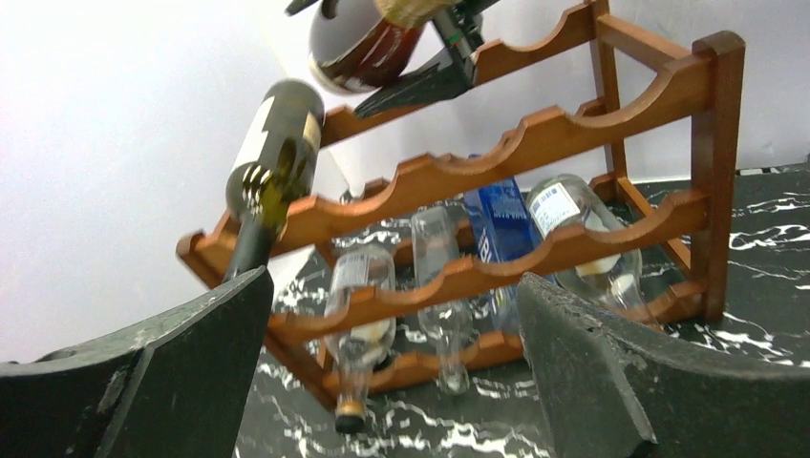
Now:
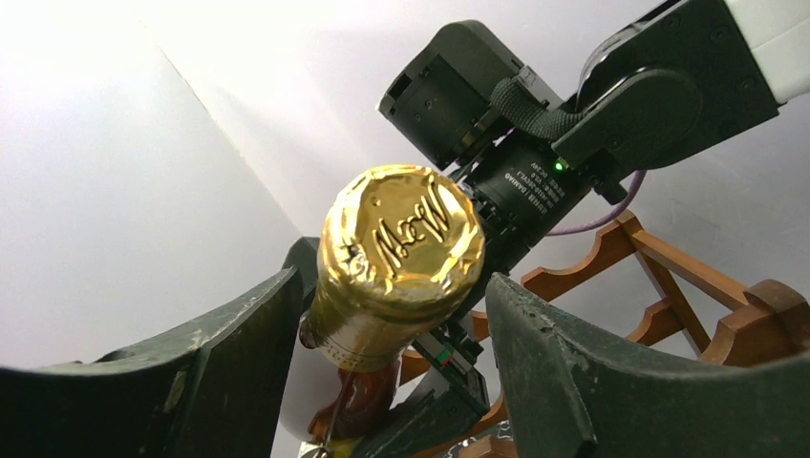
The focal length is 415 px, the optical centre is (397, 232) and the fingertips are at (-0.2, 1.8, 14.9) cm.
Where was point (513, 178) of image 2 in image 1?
out of view
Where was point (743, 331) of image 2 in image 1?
[680, 74]
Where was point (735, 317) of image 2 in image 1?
[675, 63]
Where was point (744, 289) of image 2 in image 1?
[695, 39]
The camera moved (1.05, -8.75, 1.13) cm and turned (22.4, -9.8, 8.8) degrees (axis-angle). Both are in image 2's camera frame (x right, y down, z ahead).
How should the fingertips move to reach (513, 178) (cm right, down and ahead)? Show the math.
Same point in image 1: out of view, so can't triangulate
Depth by eye ≈ 21.6 cm
Right of the camera = (x - centre x) * depth / focal length = (513 - 397) * 21.6 / 415 = 6.0 cm
Down from the camera = (y - centre y) * depth / focal length = (178 - 232) * 21.6 / 415 = -2.8 cm
Offset = (right, down, depth) - fingertips = (6.0, -2.8, 21.6) - (-0.2, 1.8, 14.9) = (6.2, -4.6, 6.7) cm
Would the fingertips close on that exact spot? no
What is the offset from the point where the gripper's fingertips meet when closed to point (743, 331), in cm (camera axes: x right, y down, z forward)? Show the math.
Same point in image 1: (680, 74)
Lens distortion: small
With the camera's turn undone = (680, 74) rotated by (-22.4, 9.8, -8.8) degrees = (747, 186)
Shift in y = 186 - 331 = -145 px
Pixels from centre = 186 - 232 = -46 px
Depth = (focal length * move down - pixels from centre * move ahead) / shift = (415 * (-8.75) - (-46) * 1.13) / (-145) = (-3631.25 - (-51.98)) / (-145) = -3579.27 / (-145) = 24.7 cm
Right of the camera ≈ 21.0 cm
Down from the camera ≈ 6.0 cm
Offset = (right, down, depth) - fingertips = (21.0, 6.0, 24.7) - (-0.2, 1.8, 14.9) = (21.2, 4.2, 9.8) cm
Would the fingertips close on that exact spot? no
